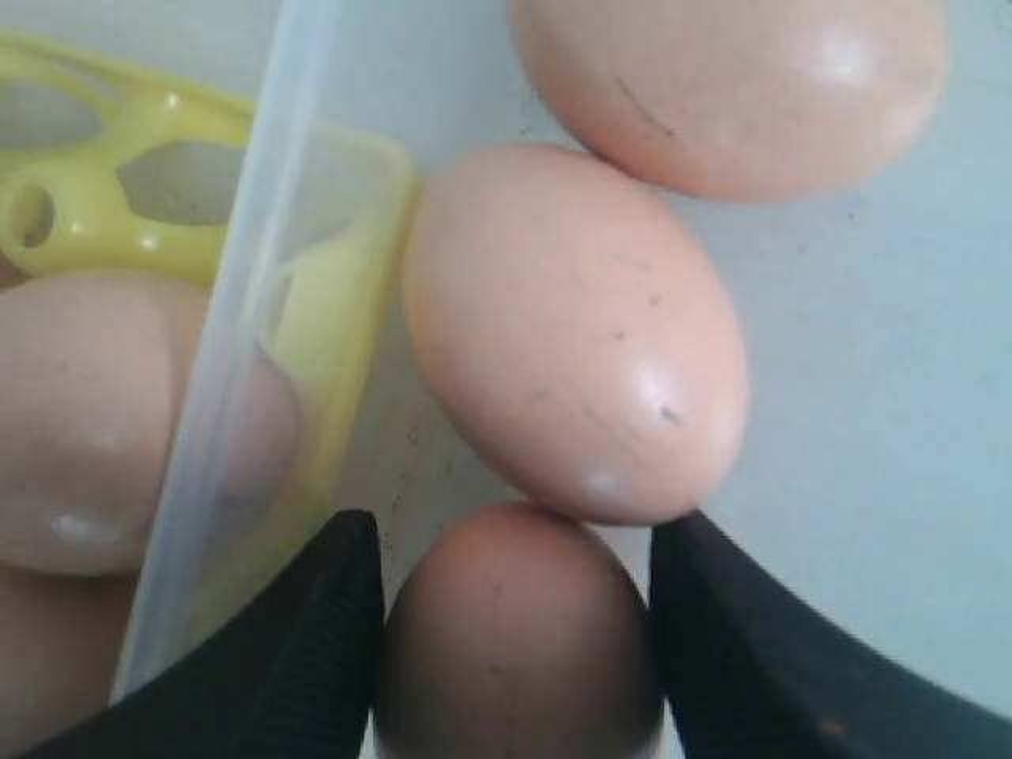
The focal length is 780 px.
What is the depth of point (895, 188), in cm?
12.0
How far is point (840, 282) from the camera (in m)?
0.12
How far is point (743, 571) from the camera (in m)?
0.09
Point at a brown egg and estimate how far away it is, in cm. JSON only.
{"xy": [517, 639], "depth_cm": 9.1}
